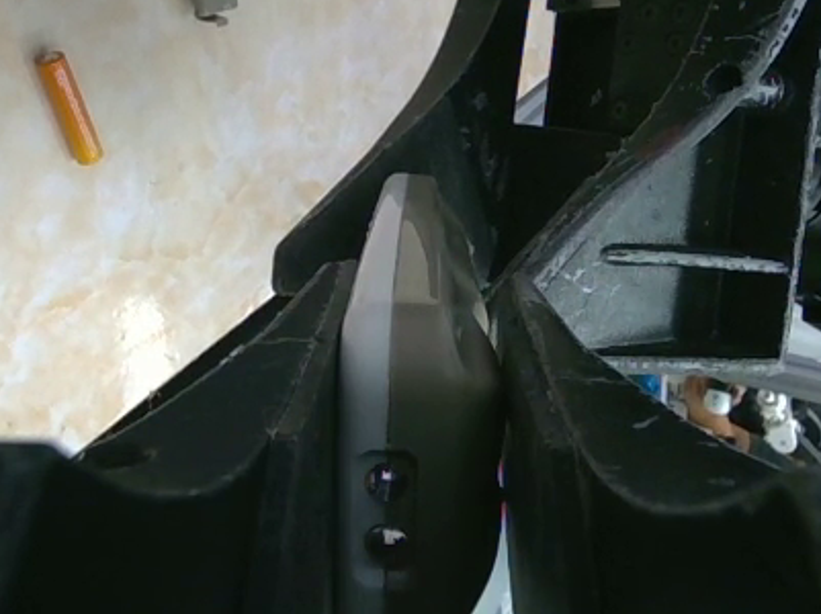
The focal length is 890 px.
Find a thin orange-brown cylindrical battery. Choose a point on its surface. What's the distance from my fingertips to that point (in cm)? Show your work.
Where the fingertips would meet: at (423, 293), depth ≈ 14.9 cm
Thin orange-brown cylindrical battery: at (50, 66), depth ≈ 30.6 cm
Ahead = object depth - fingertip depth = 30.6 - 14.9 = 15.7 cm
Right of the fingertips ≈ -13.0 cm
Down from the fingertips ≈ -5.8 cm
Distance = √(ahead² + right² + down²) = √(15.7² + (-13.0)² + (-5.8)²) = 21.2 cm
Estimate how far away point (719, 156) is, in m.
0.199
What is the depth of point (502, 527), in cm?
11.2
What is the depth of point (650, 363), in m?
0.188
